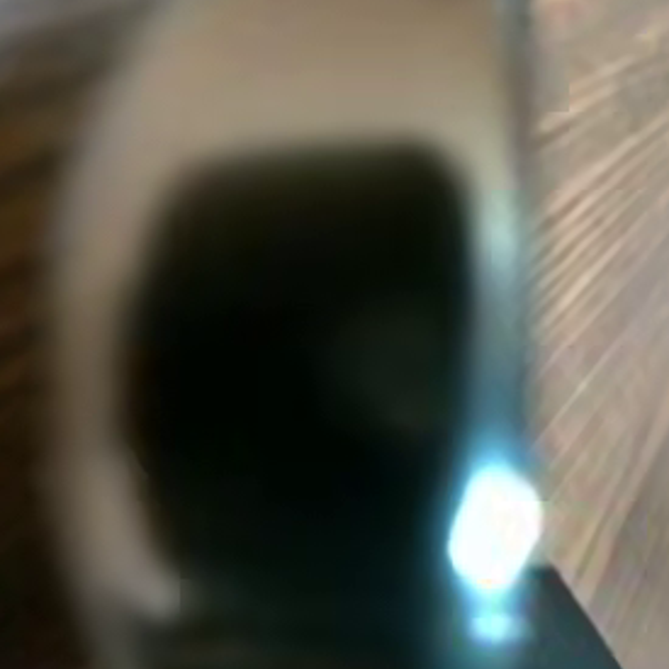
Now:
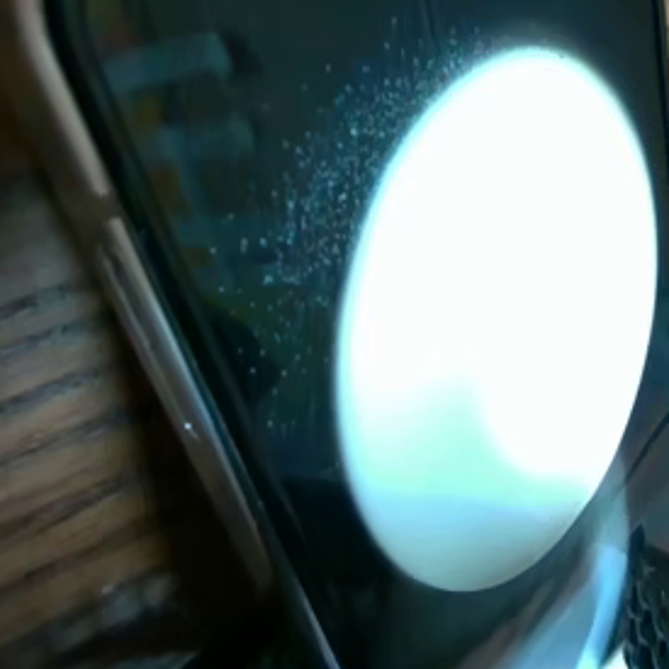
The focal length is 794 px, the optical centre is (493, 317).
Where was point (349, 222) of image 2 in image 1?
out of view
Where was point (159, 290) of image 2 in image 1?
moved
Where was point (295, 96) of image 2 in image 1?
out of view
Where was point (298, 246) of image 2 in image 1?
out of view
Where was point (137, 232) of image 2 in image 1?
moved
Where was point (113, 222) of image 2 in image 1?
moved
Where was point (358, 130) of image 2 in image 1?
out of view
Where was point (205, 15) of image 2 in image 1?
out of view
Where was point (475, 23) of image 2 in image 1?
out of view
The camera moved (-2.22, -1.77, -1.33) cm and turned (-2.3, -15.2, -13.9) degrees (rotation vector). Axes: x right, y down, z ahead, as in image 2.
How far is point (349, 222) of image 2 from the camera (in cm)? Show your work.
Match in image 1: out of view, so can't triangulate
Depth by eye ≈ 7.6 cm
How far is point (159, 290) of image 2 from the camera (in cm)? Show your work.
Match in image 1: it moved, so can't triangulate
Depth by eye ≈ 6.7 cm
